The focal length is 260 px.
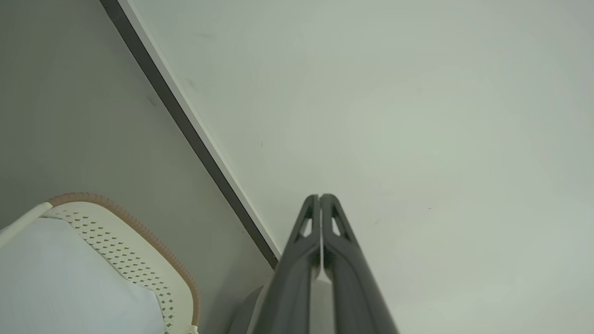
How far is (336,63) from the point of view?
0.586 metres

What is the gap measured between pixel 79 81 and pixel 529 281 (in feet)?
4.633

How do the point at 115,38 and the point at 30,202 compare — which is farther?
the point at 115,38

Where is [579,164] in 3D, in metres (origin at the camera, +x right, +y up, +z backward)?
(0.730, 0.009, -0.599)

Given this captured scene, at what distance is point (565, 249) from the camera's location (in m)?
0.738

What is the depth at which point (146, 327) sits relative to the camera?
0.435 m

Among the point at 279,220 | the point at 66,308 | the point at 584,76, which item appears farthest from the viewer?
the point at 279,220

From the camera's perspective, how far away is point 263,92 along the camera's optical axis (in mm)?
650

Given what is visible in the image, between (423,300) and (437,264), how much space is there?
22.4 centimetres

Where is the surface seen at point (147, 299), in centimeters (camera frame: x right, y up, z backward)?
(-26.6, -23.5, -45.9)

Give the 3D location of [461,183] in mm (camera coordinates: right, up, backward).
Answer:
(457, -46, -686)

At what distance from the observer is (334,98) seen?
24.72 inches

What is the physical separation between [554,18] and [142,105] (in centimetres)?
90.3

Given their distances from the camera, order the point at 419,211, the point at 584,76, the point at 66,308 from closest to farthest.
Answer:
1. the point at 66,308
2. the point at 584,76
3. the point at 419,211

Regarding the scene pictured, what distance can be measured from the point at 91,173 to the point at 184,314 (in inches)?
12.20

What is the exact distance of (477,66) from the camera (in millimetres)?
538

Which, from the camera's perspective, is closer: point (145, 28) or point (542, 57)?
point (542, 57)

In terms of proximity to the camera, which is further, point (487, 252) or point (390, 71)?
point (487, 252)

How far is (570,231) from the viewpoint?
2.302 ft

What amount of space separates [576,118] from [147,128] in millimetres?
1013

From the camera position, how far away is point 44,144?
439 mm

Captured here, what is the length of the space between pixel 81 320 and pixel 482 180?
0.894 metres

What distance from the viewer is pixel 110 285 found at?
1.395 ft
